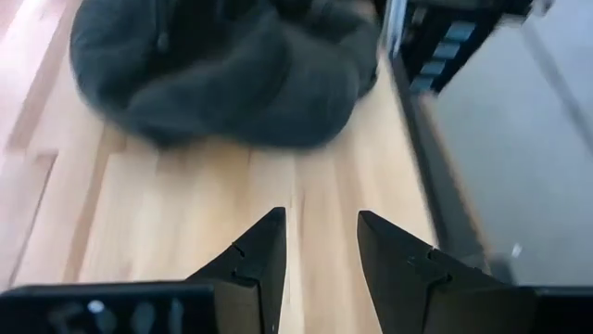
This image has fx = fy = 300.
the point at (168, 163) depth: 12.8 inches
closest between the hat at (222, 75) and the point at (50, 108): the hat at (222, 75)
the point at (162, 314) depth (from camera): 1.4 inches
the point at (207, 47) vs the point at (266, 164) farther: the point at (266, 164)
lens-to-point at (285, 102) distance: 11.9 inches
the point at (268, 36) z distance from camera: 10.7 inches
